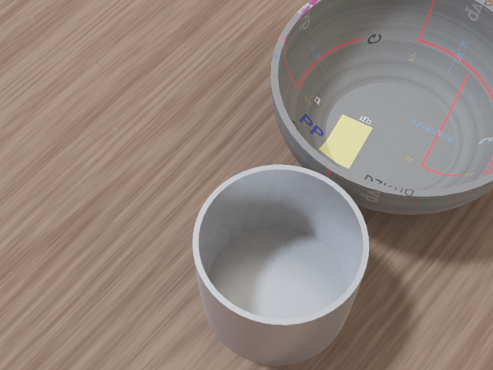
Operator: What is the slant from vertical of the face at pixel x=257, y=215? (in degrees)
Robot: 2
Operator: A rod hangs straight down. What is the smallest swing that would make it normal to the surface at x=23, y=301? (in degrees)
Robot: 0
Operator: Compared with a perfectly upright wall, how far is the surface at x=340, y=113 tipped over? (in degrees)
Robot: 90
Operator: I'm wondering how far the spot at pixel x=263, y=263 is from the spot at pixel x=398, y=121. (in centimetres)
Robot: 8.1
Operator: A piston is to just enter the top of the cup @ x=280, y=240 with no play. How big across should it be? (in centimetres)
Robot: 5.0
